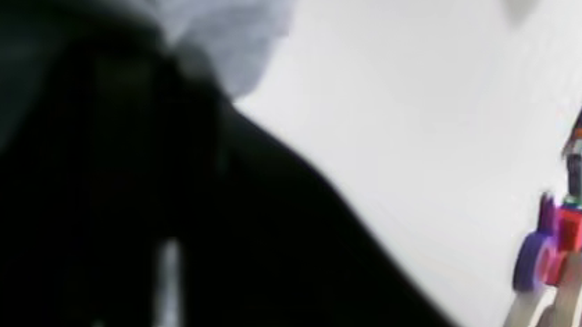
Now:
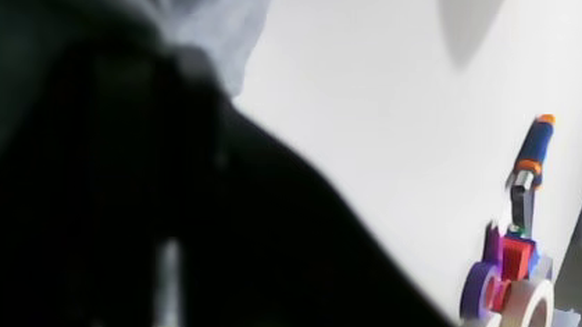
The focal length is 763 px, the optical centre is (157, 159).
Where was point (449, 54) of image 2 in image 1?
[504, 16]
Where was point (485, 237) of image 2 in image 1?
[540, 207]
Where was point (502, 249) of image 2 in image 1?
[557, 220]
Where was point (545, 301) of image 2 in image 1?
out of view
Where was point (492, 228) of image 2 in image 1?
[547, 198]
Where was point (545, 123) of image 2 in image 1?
out of view
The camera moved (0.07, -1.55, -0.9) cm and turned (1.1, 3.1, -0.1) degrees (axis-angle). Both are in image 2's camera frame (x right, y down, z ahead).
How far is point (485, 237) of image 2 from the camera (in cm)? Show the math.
Match in image 1: (540, 207)
Lens distortion: small
Corrected for the turn = (540, 207) rotated by (-1.1, -3.1, 0.1) degrees = (490, 221)
Parallax in y = 221 - 237 = -16 px
Pixels from centre = 221 - 159 = 62 px
Depth = (focal length * move down - pixels from centre * move ahead) / parallax = (763 * (-1.55) - 62 * (-0.9)) / (-16) = (-1182.65 - (-55.8)) / (-16) = -1126.85 / (-16) = 70.4 cm
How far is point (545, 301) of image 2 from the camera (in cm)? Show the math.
Match in image 1: out of view, so can't triangulate
Estimated depth ≈ 74.7 cm
